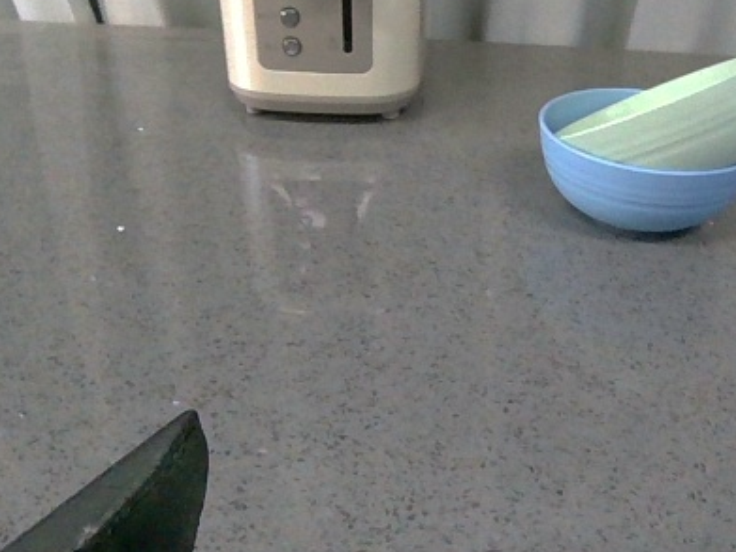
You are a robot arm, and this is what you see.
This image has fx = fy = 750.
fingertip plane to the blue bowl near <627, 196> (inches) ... 12.1
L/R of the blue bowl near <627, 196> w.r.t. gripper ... right
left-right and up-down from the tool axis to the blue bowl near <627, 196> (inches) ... right by 3.7, then down by 3.9
